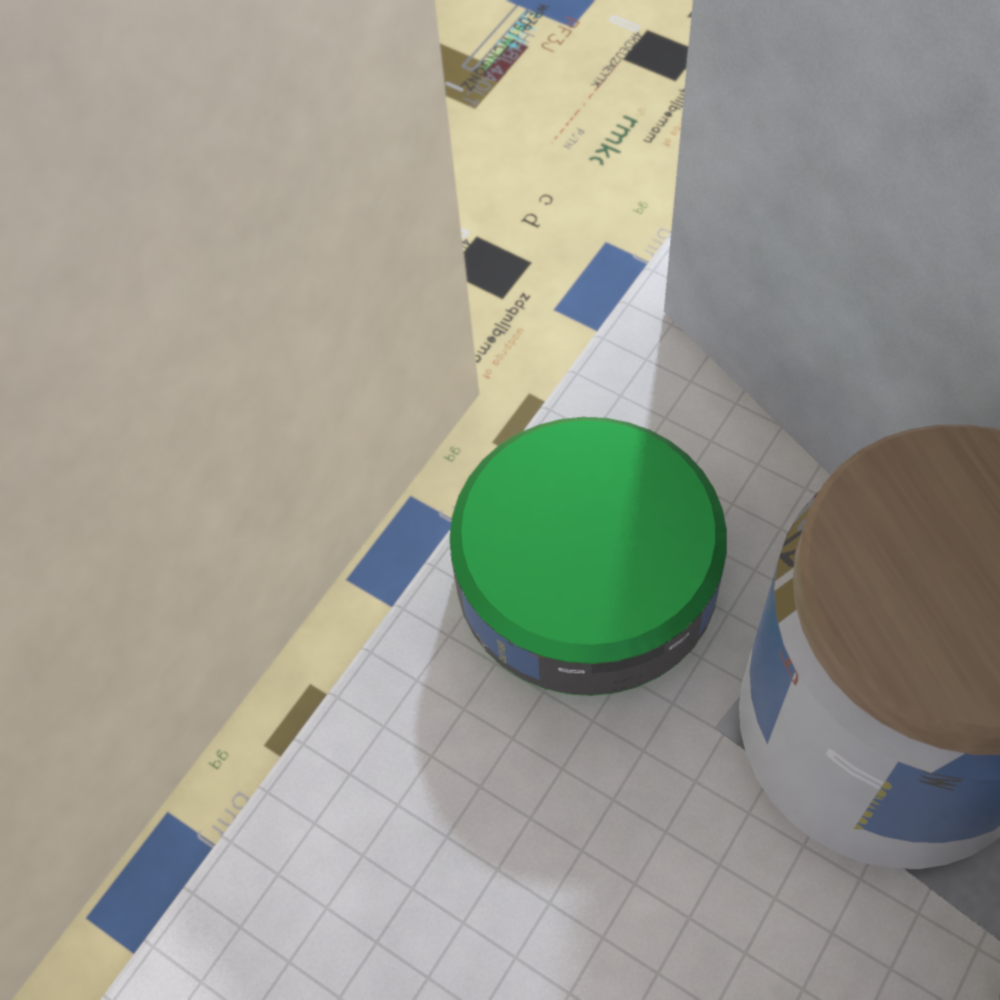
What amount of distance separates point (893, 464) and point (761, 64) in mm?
114

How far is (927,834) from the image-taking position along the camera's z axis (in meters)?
0.349

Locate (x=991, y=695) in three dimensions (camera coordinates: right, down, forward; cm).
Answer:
(10.9, 4.3, 29.6)

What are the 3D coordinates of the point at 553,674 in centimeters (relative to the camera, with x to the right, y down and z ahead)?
(1.6, 5.2, 40.2)

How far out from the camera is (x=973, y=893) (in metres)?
0.382

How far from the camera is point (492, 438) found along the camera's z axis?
121.6 cm

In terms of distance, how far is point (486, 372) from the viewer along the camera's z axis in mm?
1251

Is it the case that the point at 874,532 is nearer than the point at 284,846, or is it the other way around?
the point at 874,532

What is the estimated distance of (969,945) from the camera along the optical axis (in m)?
0.376

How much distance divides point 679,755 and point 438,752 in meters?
0.074

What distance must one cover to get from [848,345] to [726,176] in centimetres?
6.2

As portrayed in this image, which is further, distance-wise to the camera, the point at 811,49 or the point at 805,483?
the point at 805,483

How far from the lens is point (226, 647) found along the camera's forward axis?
102.9 cm

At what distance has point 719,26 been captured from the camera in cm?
36.2

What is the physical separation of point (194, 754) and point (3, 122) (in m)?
0.610

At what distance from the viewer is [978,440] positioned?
0.328 metres

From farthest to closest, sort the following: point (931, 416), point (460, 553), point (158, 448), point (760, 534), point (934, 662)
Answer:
point (158, 448) > point (760, 534) > point (460, 553) > point (931, 416) > point (934, 662)

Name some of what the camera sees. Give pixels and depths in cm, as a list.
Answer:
- can [588,555]: 40.2 cm
